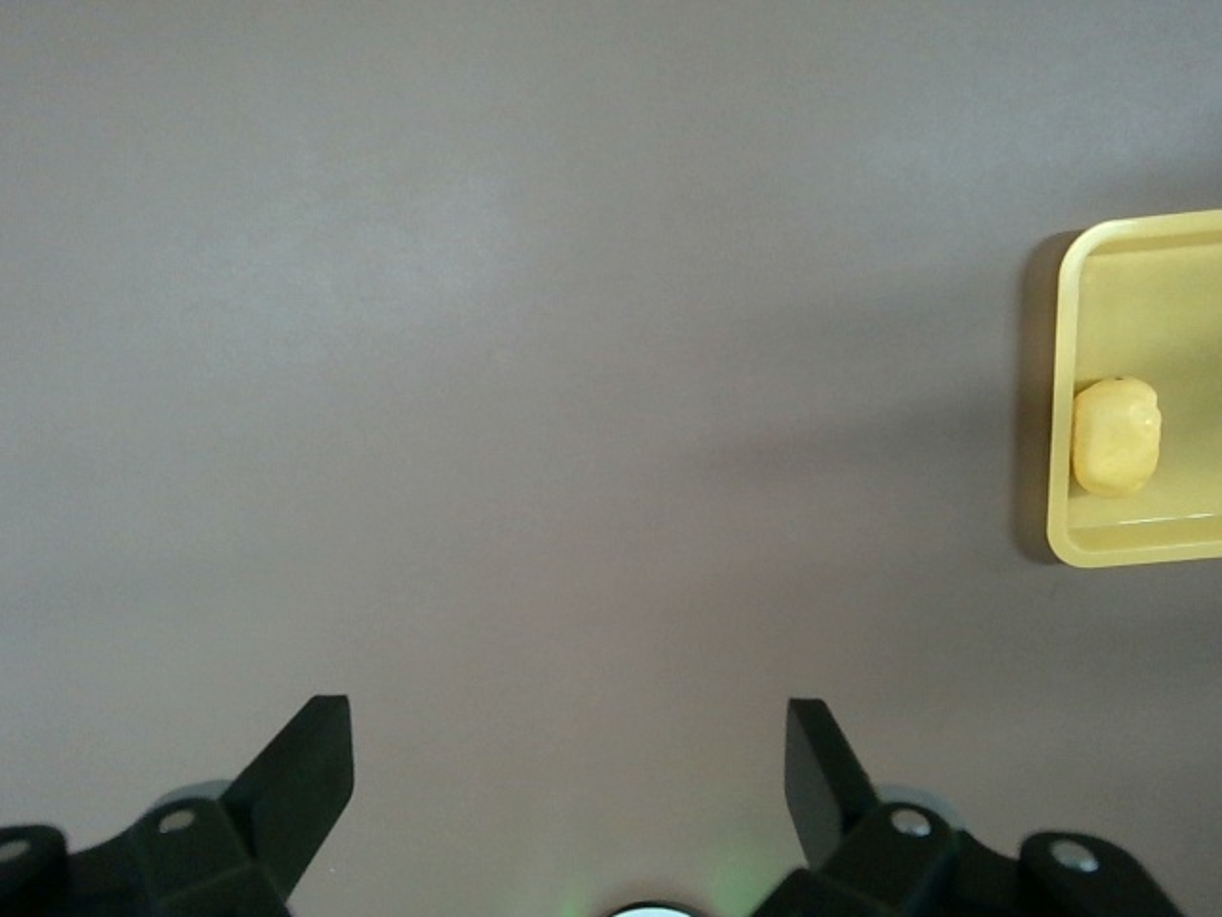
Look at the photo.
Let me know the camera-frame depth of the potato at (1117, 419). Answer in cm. I'd estimate 53.7cm.
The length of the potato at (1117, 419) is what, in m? Approximately 0.087m.
